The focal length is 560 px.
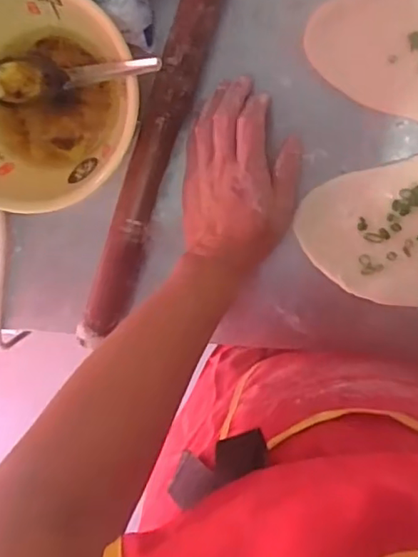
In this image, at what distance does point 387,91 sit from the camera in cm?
41.1

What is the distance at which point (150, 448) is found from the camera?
0.399 meters

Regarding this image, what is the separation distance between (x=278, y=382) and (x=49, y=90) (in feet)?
1.018

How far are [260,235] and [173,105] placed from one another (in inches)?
4.85

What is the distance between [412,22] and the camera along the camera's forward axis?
0.390 meters

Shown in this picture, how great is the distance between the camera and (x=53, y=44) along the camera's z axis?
17.81 inches

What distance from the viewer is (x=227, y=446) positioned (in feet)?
1.297

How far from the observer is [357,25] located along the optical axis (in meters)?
0.401

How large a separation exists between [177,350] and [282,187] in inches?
5.64

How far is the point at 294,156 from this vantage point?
0.429m

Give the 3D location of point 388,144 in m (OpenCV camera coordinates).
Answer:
(0.143, -0.107, 0.425)

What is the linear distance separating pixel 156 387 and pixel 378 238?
0.663ft

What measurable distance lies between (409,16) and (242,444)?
33.1cm

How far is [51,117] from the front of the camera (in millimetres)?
468

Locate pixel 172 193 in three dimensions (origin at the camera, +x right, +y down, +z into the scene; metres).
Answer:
(-0.030, -0.076, 0.488)

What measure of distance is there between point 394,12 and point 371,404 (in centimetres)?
29.4

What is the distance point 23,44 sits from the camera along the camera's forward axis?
46.9cm

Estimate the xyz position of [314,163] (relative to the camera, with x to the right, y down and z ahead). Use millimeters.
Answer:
(87, -96, 446)
